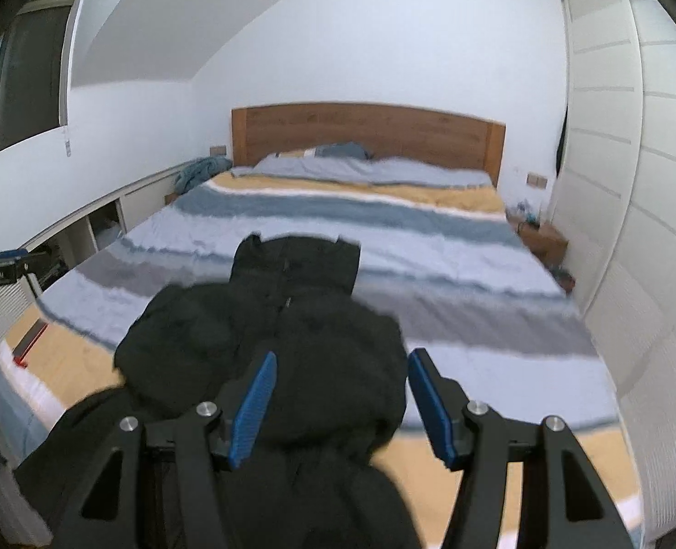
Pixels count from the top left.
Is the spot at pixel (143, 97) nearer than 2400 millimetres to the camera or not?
Yes

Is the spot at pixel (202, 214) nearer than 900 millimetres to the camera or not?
No

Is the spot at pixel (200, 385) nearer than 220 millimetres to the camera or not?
No

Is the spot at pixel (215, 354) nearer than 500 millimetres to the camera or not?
Yes

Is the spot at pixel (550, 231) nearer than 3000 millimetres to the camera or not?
Yes

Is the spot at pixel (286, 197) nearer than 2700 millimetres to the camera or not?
Yes

